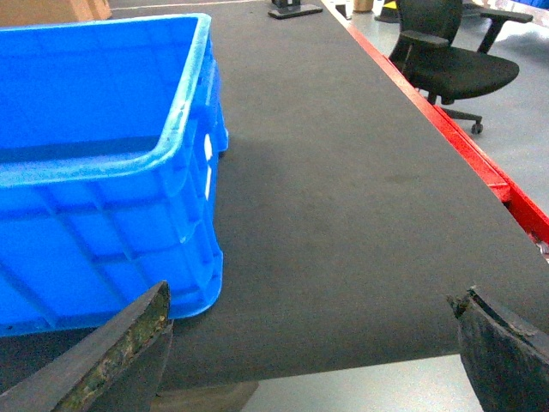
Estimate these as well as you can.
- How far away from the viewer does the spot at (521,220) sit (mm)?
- Depth: 405 millimetres.
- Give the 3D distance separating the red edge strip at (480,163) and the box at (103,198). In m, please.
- Somewhere around 0.466 metres.
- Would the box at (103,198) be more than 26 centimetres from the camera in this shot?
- No.
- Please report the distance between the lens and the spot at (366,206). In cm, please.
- Close to 40.3 centimetres.
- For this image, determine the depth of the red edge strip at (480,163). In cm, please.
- Approximately 46.9 centimetres.
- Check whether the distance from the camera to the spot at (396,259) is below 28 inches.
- Yes.
